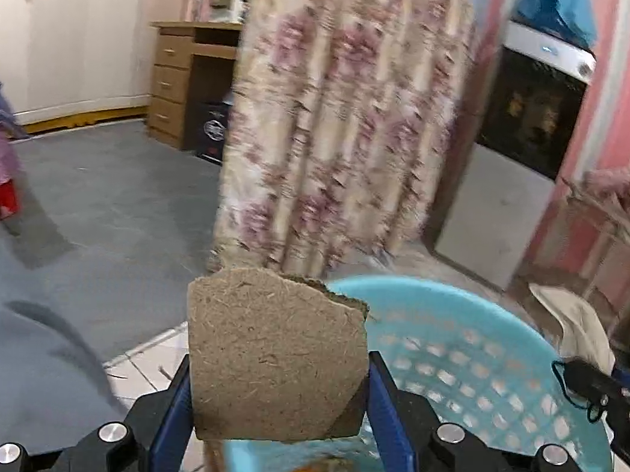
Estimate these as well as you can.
At a constant speed, which of the white wardrobe located at (47, 49) or the brown fibre scrap located at (278, 348) would the camera reach sooner if heading straight for it? Answer: the brown fibre scrap
Sliding the light blue plastic basket located at (452, 348) straight sideways out of the frame, which way is the longer trip, right or left? Answer: left
Sliding the brown fibre scrap located at (278, 348) straight sideways in the image until it meets the white wardrobe located at (47, 49), which direction would it travel: right or left? Answer: left
Cropping in from just one edge, from which edge, bottom or top, would the white wardrobe located at (47, 49) survive longer than the brown fibre scrap located at (278, 348)? Answer: bottom
From the viewpoint of someone standing in front of the camera but facing away from the lens, on which side, left or right, does the brown fibre scrap located at (278, 348) sit relative to the white wardrobe located at (47, 49)? Answer: right
Suppose you trimmed away the right half of the picture. Would most of the light blue plastic basket located at (452, 348) remain? Answer: no
